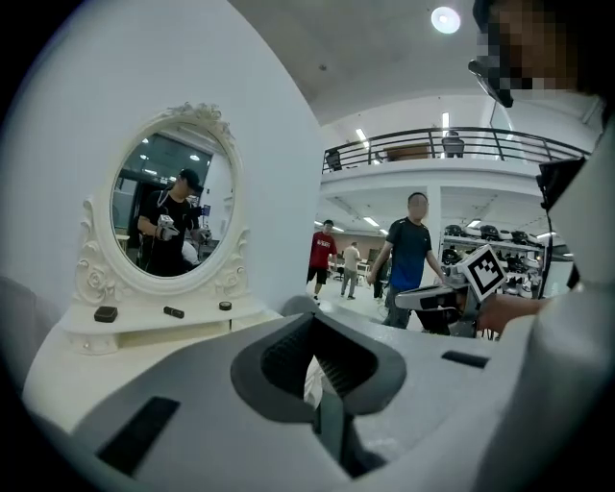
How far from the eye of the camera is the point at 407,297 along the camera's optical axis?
0.202m

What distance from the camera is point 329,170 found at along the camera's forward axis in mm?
3422

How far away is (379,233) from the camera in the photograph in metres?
5.379

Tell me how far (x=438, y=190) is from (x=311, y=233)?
2237 millimetres

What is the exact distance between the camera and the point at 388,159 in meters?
2.491

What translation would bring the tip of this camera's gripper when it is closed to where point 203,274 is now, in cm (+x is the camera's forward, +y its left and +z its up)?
(35.7, 40.9, -6.3)

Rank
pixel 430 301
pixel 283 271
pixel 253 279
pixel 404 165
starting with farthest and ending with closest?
pixel 404 165
pixel 283 271
pixel 253 279
pixel 430 301

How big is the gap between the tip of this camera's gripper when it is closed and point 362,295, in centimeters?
456.1

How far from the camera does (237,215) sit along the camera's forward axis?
56.4 cm

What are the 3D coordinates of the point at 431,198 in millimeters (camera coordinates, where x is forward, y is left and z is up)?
(1809, -1897, 704)

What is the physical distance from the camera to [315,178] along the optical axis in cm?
97.4

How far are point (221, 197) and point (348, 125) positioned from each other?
5220 millimetres

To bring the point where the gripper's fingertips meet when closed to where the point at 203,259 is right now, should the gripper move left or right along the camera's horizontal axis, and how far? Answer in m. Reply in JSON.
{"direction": "left", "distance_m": 0.423}

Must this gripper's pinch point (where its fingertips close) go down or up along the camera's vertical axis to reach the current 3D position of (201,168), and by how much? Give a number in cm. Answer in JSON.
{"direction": "up", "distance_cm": 33.6}

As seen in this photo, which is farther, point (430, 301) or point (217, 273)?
point (217, 273)

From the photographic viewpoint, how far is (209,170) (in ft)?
1.514

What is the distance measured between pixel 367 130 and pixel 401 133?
2256 mm

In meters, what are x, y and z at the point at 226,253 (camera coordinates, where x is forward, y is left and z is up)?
(0.534, 0.337, -0.039)

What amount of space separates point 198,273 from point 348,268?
390.6cm

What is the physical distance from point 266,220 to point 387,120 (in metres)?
5.072

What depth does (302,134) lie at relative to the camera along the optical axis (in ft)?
2.616

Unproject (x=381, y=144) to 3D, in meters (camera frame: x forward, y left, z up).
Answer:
(2.487, -1.497, 2.064)

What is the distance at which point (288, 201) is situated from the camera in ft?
2.601

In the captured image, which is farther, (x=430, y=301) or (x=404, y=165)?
(x=404, y=165)

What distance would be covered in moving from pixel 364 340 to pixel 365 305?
391.1cm

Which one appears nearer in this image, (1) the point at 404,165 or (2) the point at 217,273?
(2) the point at 217,273

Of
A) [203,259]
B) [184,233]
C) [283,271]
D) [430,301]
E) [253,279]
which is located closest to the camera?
[430,301]
